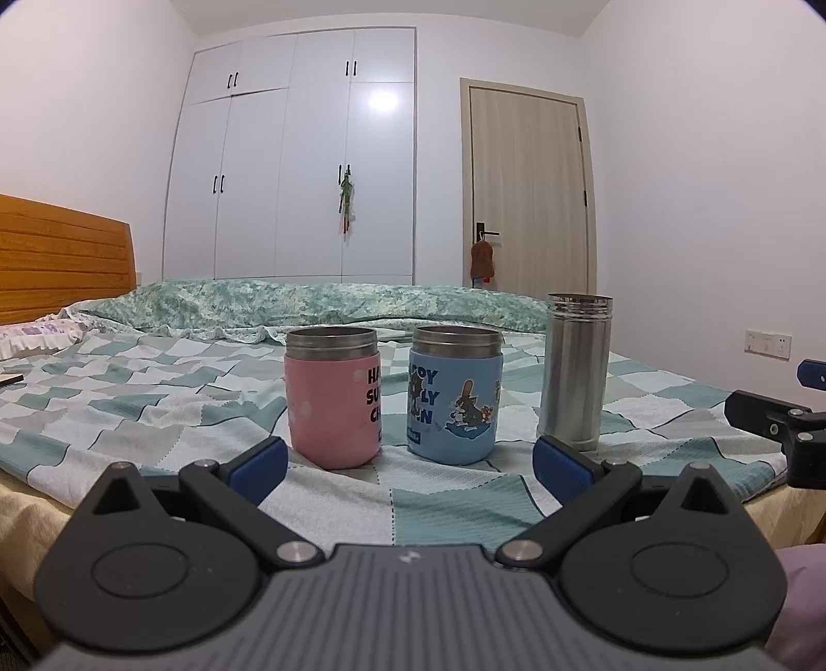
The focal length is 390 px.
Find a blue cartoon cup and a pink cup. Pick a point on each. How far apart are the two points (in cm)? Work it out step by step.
Blue cartoon cup: pixel (454, 387), depth: about 29.7 cm
Pink cup: pixel (331, 364), depth: about 28.4 cm
Gap in the image plane: about 9.5 cm
Depth gap = 29.7 - 28.4 = 1.3 cm
Straight-line distance = sqrt(gap in the image plane^2 + depth gap^2) = sqrt(9.5^2 + 1.3^2) = 9.6 cm
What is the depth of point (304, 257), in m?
2.245
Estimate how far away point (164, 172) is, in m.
2.063
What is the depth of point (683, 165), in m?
1.421
